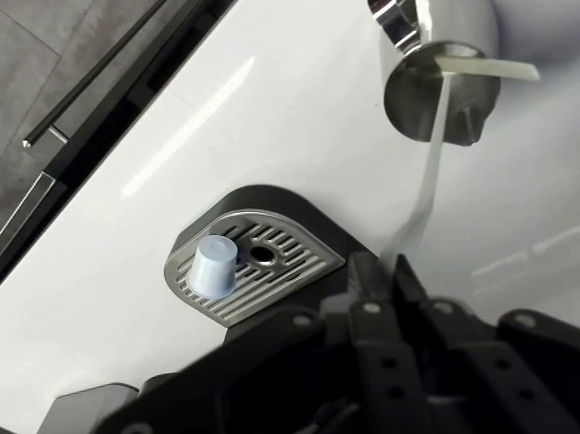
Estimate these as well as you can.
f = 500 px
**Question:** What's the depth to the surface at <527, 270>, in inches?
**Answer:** 20.1 inches

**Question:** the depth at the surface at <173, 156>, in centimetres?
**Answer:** 48.6 centimetres

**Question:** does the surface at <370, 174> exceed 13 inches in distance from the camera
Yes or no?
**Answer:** yes

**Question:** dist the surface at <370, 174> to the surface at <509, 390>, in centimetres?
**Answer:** 37.8 centimetres

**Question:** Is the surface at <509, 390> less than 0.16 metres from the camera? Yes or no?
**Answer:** yes

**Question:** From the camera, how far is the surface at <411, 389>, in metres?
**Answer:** 0.089 metres

